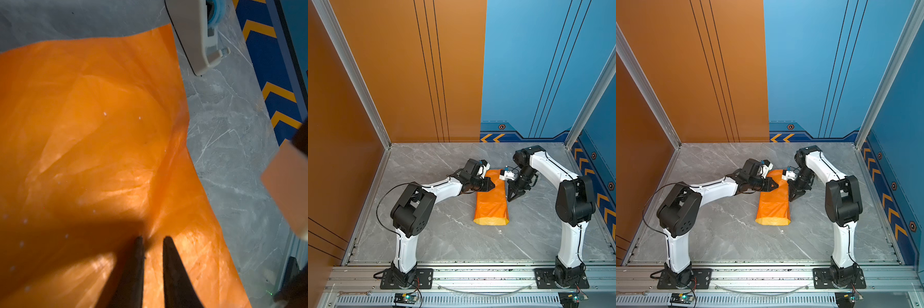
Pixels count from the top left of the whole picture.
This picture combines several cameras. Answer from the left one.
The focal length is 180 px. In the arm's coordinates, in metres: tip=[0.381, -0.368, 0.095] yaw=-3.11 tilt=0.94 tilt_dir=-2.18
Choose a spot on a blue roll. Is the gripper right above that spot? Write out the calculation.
Blue roll: pixel (221, 8)
Spot straight below the gripper: (155, 246)
Offset right in the picture: about 0.132 m
Offset up in the picture: about 0.255 m
Picture right, in the arm's axes = (cos(yaw), sin(yaw)) = (cos(-3.11), sin(-3.11)) = (-1.000, -0.032)
Picture up, in the arm's axes = (-sin(yaw), cos(yaw)) = (0.032, -1.000)
Move = offset right * picture right + offset up * picture up = 0.132 * (-1.000, -0.032) + 0.255 * (0.032, -1.000) = (-0.124, -0.259) m
Target = tip + move = (0.381, -0.368) + (-0.124, -0.259) = (0.257, -0.627) m
Distance to move = sqrt((-0.124)^2 + (-0.259)^2) = 0.287 m
Lined up (within 0.02 m)? 0.287 >= 0.02, so no
